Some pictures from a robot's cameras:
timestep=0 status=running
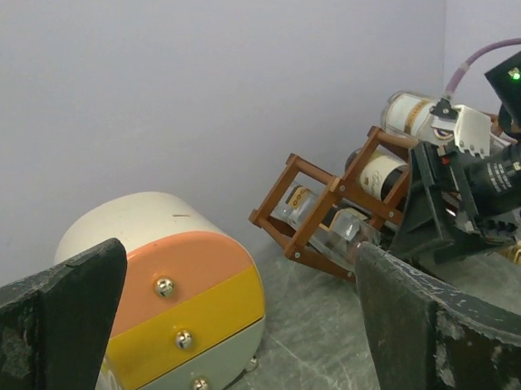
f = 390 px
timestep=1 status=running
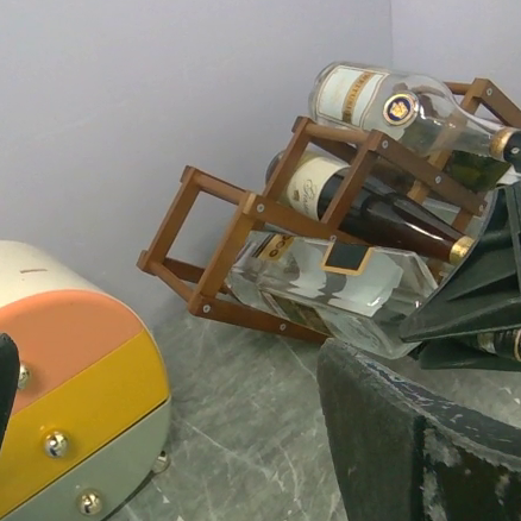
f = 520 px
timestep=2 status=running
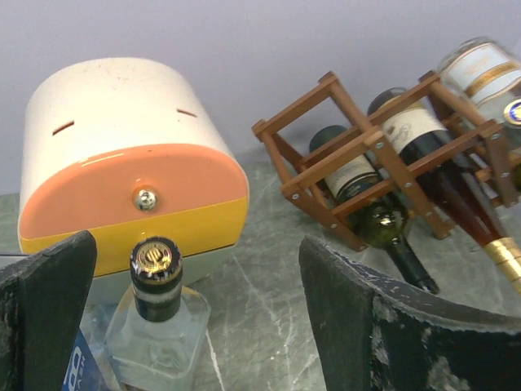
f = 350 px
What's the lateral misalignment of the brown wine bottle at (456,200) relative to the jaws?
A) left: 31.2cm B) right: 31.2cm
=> B) right: 31.2cm
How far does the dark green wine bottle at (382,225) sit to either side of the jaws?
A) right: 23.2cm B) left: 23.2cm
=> A) right: 23.2cm
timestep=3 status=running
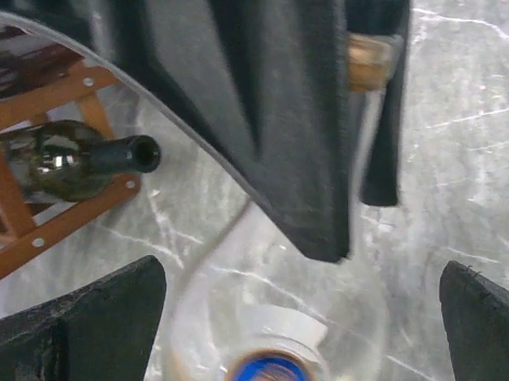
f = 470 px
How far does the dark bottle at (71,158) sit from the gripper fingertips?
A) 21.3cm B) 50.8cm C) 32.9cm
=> C) 32.9cm
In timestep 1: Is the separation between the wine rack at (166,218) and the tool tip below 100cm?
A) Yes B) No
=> A) Yes
